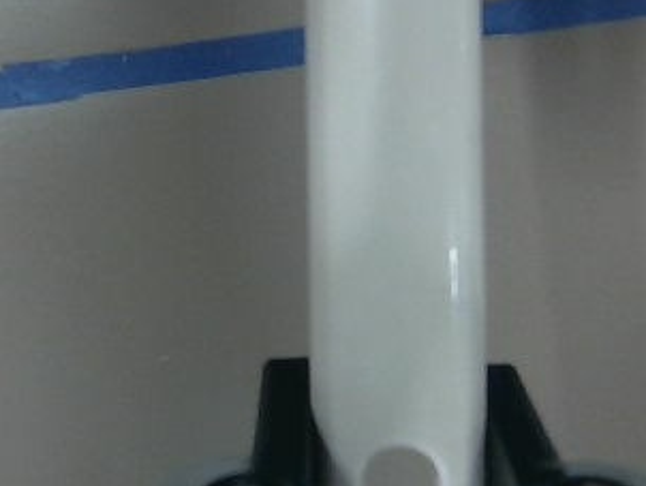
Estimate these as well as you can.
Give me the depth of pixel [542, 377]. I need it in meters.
Somewhere near 0.293 m.
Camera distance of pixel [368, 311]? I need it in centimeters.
13.1 cm or so.
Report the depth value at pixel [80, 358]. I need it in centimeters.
29.2 cm.
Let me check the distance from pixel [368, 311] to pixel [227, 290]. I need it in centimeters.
About 15.1 cm.
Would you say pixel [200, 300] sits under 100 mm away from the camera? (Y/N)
N
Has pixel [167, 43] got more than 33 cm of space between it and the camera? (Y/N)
N
